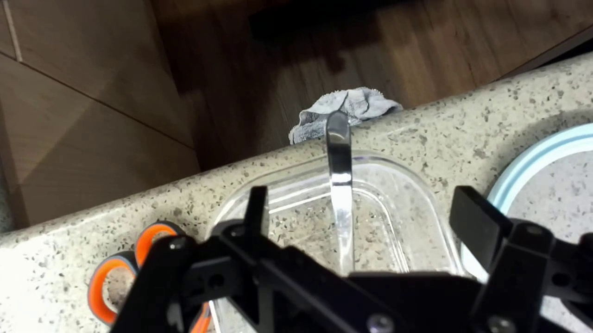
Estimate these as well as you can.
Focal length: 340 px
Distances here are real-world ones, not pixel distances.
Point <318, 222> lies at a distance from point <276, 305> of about thirteen centimetres.
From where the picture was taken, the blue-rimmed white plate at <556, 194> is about twenty-four centimetres away.
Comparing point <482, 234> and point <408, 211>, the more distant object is point <408, 211>.
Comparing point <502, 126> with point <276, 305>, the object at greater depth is point <502, 126>.
